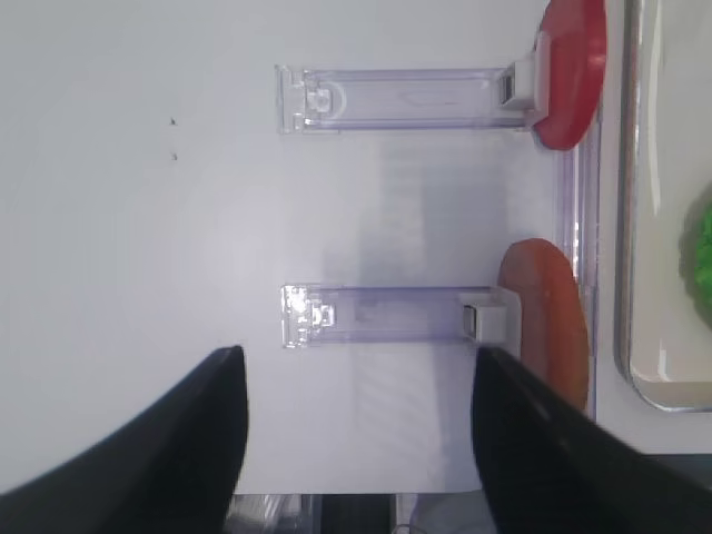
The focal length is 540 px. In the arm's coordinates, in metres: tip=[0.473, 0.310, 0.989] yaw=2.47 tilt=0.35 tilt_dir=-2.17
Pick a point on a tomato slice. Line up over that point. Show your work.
Tomato slice: pixel (570, 72)
Where the gripper would land: (364, 280)
Offset right in the image ≈ 0.097 m
Offset up in the image ≈ 0.104 m
Image right, in the arm's axes = (cos(yaw), sin(yaw)) = (cos(2.47), sin(2.47)) = (-0.783, 0.622)
Image up, in the arm's axes = (-sin(yaw), cos(yaw)) = (-0.622, -0.783)
Move = offset right * image right + offset up * image up = 0.097 * (-0.783, 0.622) + 0.104 * (-0.622, -0.783) = (-0.141, -0.021) m
Goal = tip + move = (0.473, 0.310) + (-0.141, -0.021) = (0.332, 0.289) m
Length of the move = sqrt((-0.141)^2 + (-0.021)^2) = 0.143 m
Already lined up (within 0.02 m)? 0.143 >= 0.02, so no
